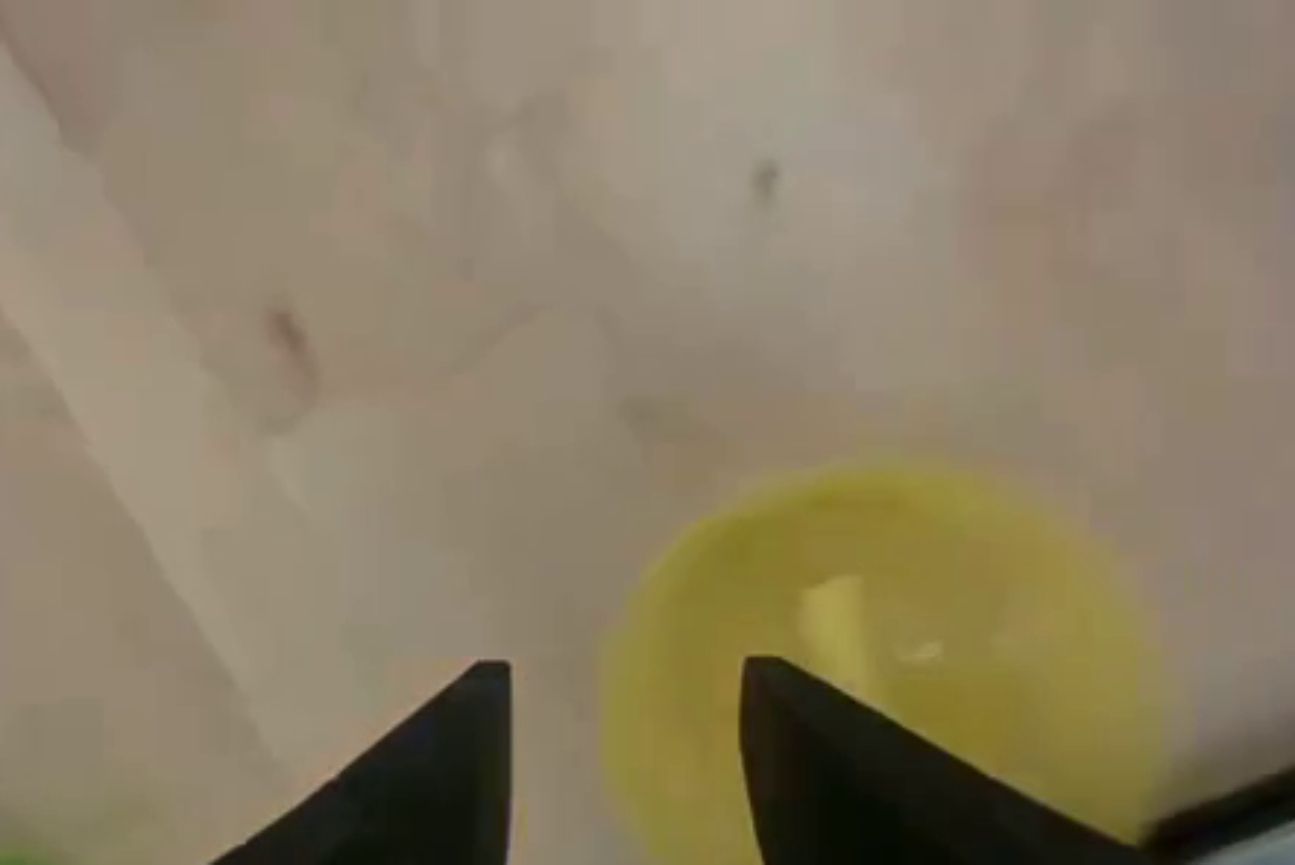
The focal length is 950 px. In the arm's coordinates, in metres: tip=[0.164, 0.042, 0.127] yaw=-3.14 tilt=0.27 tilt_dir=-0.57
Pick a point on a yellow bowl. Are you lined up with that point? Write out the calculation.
Yellow bowl: pixel (889, 573)
Going straight down, the gripper lands at: (698, 492)
Gap right in the image ≈ 0.048 m
Gap up in the image ≈ -0.019 m
Image right, in the arm's axes = (cos(yaw), sin(yaw)) = (cos(-3.14), sin(-3.14)) = (-1.000, -0.002)
Image up, in the arm's axes = (-sin(yaw), cos(yaw)) = (0.002, -1.000)
Move = gap right * image right + gap up * image up = 0.048 * (-1.000, -0.002) + (-0.019) * (0.002, -1.000) = (-0.048, 0.019) m
Target = tip + move = (0.164, 0.042) + (-0.048, 0.019) = (0.116, 0.061) m
Distance to move = sqrt((-0.048)^2 + 0.019^2) = 0.052 m
Lined up (within 0.02 m)? 0.052 >= 0.02, so no
